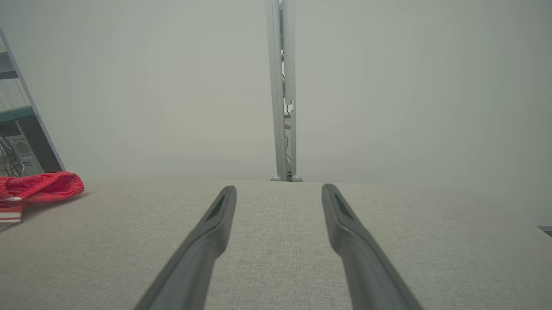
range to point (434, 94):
57 cm
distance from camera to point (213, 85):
66 cm
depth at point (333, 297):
21 cm
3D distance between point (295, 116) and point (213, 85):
27 cm
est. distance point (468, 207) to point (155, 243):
49 cm
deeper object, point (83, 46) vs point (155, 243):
point (83, 46)
